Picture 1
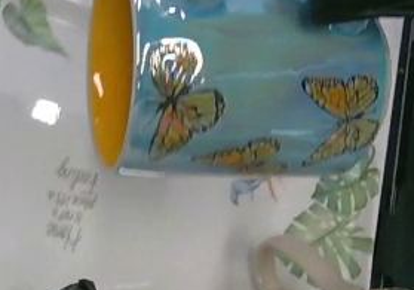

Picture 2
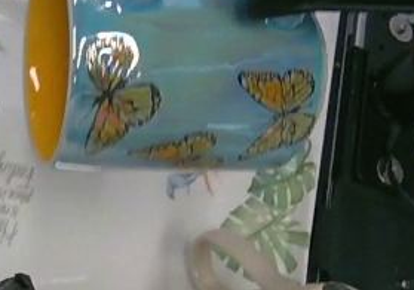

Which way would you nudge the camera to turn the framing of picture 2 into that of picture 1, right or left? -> left
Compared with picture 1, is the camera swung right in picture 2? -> yes
